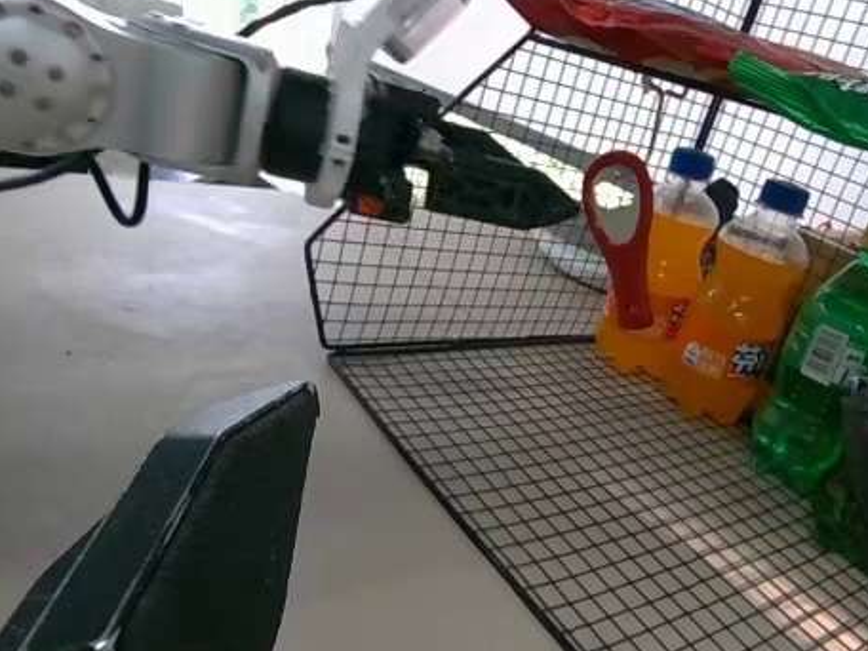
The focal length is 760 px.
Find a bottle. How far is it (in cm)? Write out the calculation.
Location: (735, 320)
Edge pixels: (696, 416), (793, 182)
Apparent size = sqrt((793 - 696)**2 + (416 - 182)**2) = 253 px
Real size ~ 15.3 cm
Depth = focal length * real size / apparent size = 760 * 15.3 / 253 = 46.0 cm
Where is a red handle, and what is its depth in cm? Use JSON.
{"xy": [625, 257], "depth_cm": 39.0}
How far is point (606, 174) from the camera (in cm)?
41.4
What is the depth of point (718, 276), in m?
0.46
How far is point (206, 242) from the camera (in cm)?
55.3
